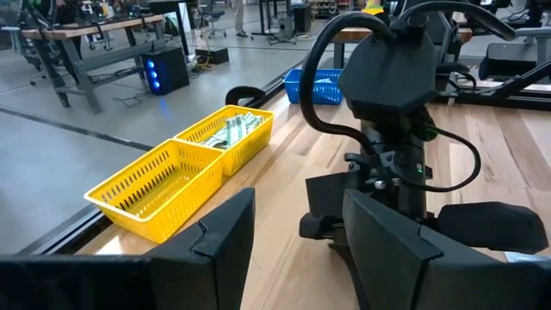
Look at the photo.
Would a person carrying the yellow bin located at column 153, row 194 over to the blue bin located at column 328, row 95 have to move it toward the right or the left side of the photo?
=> Right
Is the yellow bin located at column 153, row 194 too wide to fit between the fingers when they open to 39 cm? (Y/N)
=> N
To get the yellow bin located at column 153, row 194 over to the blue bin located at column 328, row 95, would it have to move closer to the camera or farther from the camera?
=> Farther
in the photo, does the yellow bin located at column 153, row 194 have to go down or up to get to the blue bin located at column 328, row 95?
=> Up
